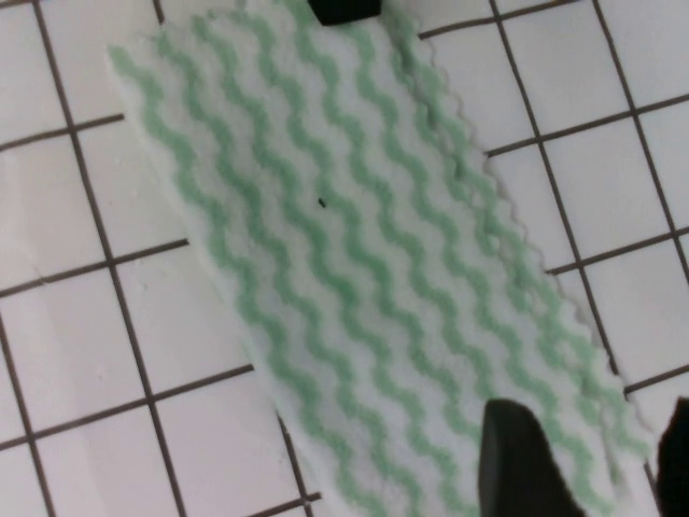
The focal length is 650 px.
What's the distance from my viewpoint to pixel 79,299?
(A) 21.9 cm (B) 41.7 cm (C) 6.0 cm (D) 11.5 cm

A

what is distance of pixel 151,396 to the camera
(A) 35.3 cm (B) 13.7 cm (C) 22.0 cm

C

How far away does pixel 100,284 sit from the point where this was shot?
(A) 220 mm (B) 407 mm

A

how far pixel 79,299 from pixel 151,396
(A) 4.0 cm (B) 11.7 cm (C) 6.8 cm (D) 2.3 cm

A

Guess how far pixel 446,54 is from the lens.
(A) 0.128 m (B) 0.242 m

B

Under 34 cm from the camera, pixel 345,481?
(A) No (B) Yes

B

